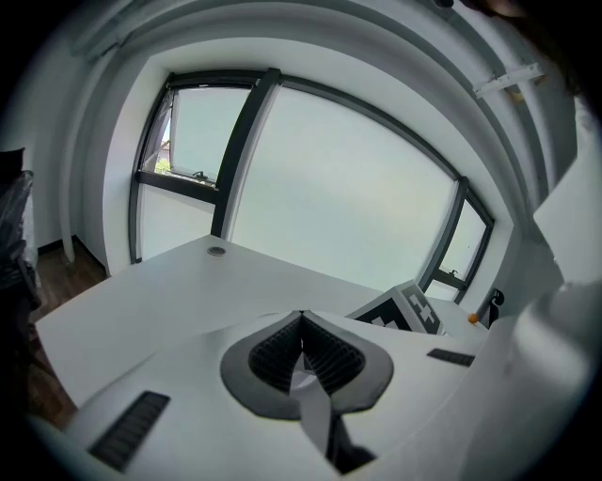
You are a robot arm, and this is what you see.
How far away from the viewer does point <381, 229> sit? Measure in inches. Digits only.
35.0
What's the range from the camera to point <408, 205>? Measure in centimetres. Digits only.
84.6
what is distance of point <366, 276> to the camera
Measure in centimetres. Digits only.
98.0
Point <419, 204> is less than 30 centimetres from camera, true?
No
